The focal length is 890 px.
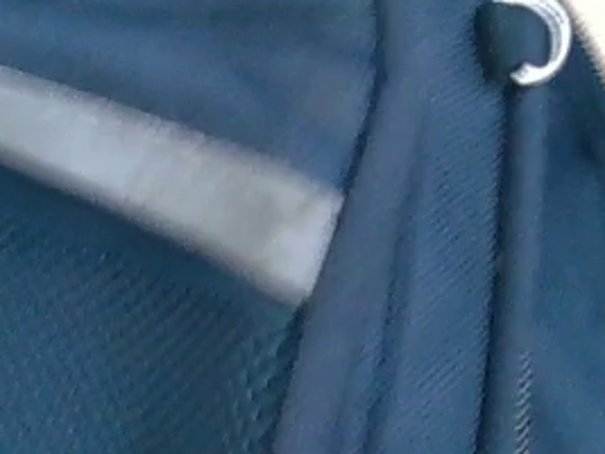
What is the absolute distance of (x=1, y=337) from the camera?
10.6 centimetres

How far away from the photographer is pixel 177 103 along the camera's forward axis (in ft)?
0.337

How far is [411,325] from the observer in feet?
0.345

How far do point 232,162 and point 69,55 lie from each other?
0.027 metres

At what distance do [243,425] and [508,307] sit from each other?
4.1 centimetres

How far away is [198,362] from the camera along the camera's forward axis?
0.094 meters

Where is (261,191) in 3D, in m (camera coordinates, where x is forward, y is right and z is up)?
(0.097, -0.005, 0.004)

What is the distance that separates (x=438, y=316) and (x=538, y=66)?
4.0 centimetres

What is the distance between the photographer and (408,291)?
105mm

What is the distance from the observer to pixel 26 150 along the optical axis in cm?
10.4

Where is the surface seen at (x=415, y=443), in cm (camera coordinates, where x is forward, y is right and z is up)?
(10.2, 1.3, -2.4)

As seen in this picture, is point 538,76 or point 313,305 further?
point 538,76

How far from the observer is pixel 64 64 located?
0.107m

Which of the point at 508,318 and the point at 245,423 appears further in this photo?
the point at 508,318

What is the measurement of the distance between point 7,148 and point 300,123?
0.036 meters

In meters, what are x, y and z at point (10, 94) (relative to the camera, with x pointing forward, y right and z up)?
(0.106, -0.036, 0.016)

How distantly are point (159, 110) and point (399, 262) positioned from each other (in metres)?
0.033

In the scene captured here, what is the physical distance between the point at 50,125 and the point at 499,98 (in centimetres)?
6.1

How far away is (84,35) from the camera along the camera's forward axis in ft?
0.357

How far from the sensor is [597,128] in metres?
0.149
